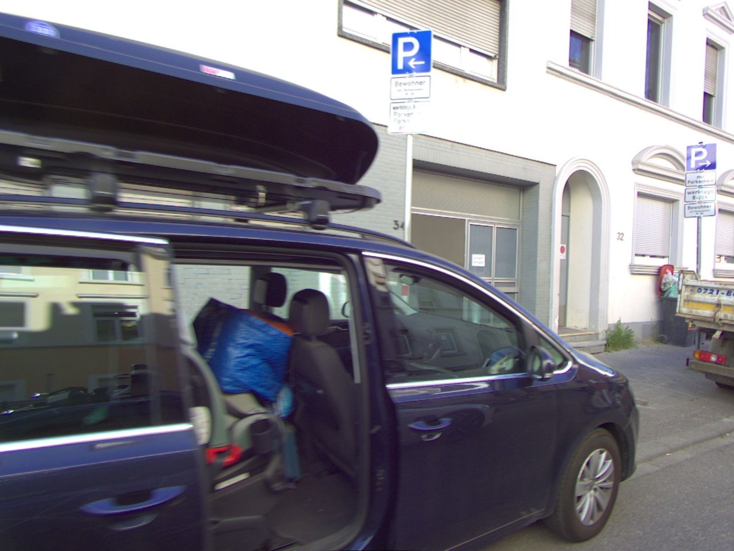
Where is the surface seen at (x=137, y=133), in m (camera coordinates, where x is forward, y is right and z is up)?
(2.30, -1.15, 0.68)

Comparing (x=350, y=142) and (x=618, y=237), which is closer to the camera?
(x=350, y=142)

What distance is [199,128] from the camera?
2387 mm

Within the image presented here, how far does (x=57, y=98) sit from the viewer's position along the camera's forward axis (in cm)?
199

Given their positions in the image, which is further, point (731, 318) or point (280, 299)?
point (731, 318)

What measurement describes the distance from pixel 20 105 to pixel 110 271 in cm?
124

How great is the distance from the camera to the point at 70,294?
1271 mm

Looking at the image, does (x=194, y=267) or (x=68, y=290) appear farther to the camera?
(x=194, y=267)

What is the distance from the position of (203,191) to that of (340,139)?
3.25ft

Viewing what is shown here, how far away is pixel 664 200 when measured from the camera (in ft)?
34.5

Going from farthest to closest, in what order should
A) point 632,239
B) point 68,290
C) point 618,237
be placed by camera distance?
point 632,239 > point 618,237 > point 68,290

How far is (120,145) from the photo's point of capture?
2.25 metres

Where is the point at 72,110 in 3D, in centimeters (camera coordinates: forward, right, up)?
(208, -133, 71)

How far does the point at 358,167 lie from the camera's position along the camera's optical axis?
8.52 feet

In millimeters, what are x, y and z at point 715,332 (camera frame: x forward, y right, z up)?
(5495, 4325, -676)

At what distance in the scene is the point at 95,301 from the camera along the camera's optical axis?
132 cm

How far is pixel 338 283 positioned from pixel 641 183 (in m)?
10.1

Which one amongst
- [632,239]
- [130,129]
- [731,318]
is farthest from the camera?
[632,239]

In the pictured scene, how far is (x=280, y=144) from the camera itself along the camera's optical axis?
2652 mm

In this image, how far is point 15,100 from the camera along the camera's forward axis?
78.3 inches

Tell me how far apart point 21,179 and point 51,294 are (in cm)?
60

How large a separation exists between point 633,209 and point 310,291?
10.2 meters

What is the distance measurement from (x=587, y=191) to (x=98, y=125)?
9064 millimetres
